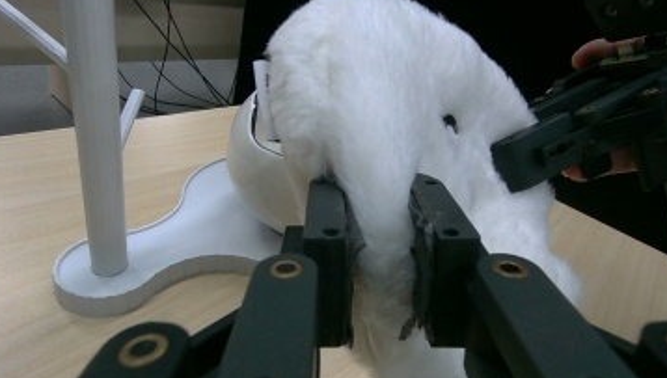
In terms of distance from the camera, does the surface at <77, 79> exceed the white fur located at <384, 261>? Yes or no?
Yes.

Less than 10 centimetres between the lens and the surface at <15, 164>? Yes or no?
No.

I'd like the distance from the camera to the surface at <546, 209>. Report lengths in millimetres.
174 millimetres.

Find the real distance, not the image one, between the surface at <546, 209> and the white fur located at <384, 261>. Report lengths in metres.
0.115 metres.

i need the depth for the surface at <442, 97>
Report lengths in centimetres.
14.3 centimetres.

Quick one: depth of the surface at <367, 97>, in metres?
0.098 metres.

